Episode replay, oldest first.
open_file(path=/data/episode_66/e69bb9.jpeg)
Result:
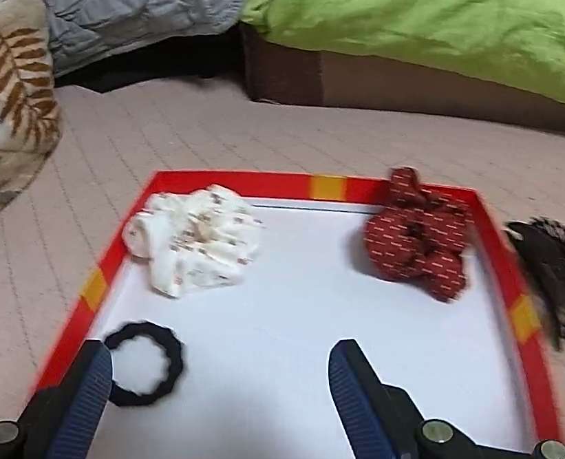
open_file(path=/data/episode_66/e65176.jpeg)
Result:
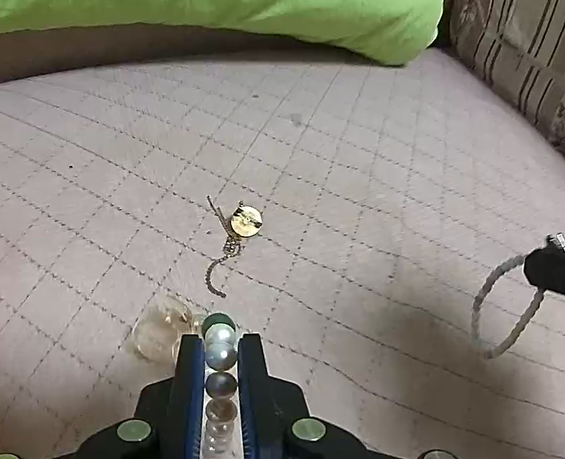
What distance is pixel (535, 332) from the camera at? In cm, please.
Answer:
27.0 cm
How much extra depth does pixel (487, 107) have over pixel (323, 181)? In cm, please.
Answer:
16.7 cm
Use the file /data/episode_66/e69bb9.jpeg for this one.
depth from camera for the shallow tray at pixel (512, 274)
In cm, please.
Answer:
24.6 cm
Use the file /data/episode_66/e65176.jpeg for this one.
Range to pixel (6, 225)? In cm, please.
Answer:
24.8 cm
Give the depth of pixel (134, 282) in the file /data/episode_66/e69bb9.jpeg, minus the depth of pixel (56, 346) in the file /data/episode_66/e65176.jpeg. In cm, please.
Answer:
6.1 cm
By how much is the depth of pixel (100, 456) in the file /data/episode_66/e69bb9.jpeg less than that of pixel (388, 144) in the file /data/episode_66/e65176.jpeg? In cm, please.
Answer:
20.7 cm
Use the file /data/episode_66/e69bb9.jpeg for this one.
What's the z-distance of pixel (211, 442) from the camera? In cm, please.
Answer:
18.7 cm
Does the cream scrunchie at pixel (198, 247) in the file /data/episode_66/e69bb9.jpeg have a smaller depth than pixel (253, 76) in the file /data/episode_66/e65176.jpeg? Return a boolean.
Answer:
True
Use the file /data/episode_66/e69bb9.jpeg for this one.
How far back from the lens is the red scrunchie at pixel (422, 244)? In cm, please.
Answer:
27.2 cm
